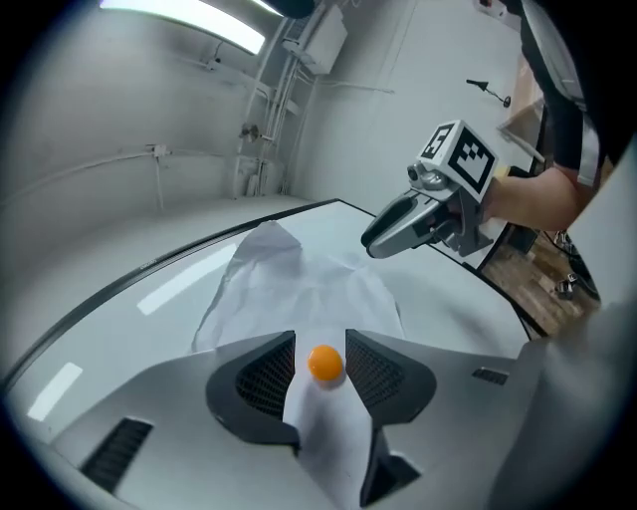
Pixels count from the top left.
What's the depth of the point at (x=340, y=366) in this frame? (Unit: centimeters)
approx. 10.7 cm
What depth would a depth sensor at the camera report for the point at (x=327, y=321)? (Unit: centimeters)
approx. 14.6 cm
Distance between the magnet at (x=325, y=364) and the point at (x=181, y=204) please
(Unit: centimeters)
approx. 164.5 cm
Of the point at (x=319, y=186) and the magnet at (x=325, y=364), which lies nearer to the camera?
the magnet at (x=325, y=364)
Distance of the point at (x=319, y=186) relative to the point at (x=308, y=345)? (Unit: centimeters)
approx. 216.9 cm
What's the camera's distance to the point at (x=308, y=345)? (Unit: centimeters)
approx. 12.1 cm
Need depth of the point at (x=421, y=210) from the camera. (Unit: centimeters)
approx. 14.0 cm
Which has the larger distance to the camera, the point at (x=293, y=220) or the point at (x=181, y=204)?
the point at (x=181, y=204)
